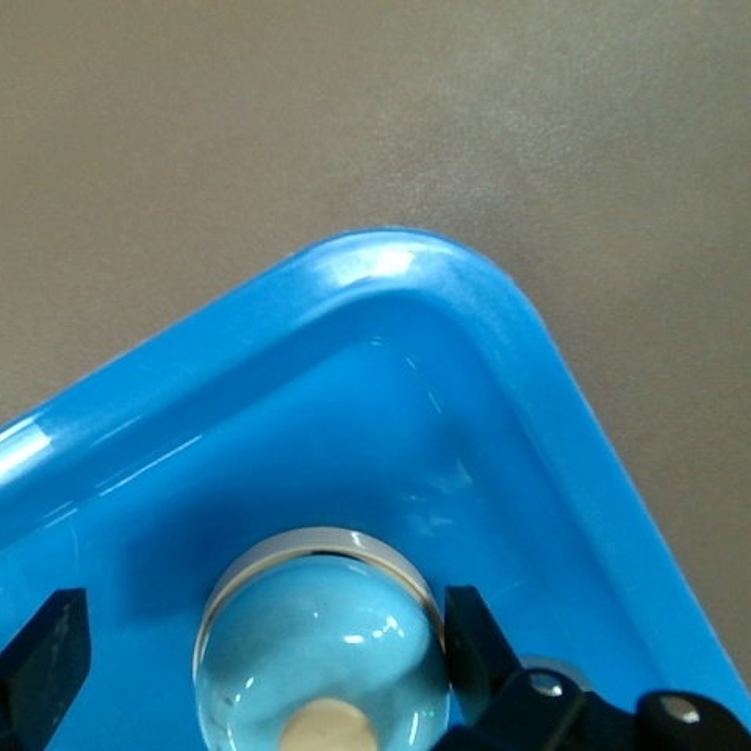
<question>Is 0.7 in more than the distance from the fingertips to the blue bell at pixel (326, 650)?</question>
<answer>Nope</answer>
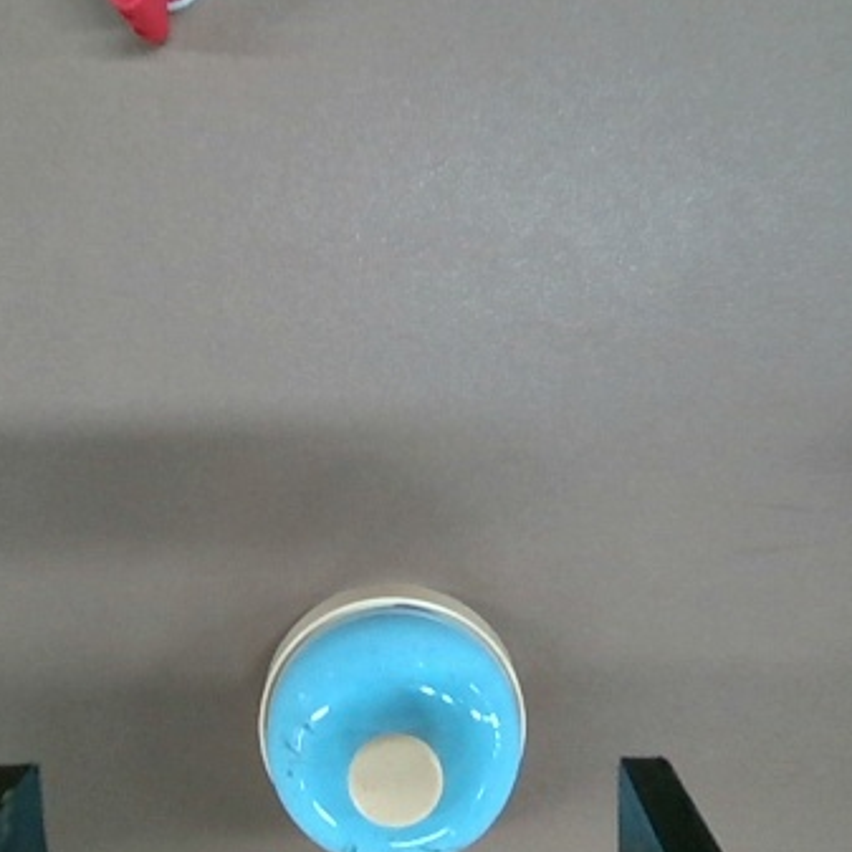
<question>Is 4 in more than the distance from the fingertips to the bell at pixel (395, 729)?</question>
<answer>Yep</answer>
